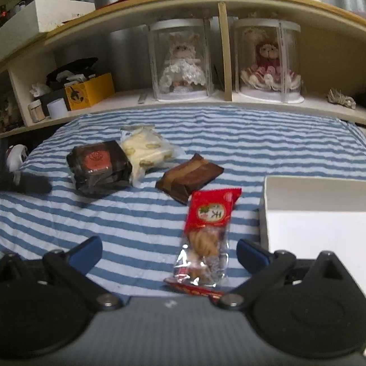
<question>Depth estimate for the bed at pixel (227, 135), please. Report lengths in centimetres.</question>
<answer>36.5 centimetres, roughly.</answer>
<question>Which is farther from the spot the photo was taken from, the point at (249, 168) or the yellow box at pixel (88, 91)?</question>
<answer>It's the yellow box at pixel (88, 91).</answer>
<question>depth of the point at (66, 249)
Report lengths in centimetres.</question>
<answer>Looks like 20.6 centimetres.</answer>
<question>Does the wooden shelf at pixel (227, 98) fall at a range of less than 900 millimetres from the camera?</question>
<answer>yes</answer>
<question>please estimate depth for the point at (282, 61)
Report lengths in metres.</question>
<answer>About 0.394 metres from the camera.</answer>
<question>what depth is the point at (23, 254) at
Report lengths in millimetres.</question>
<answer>It's roughly 193 millimetres from the lens.</answer>
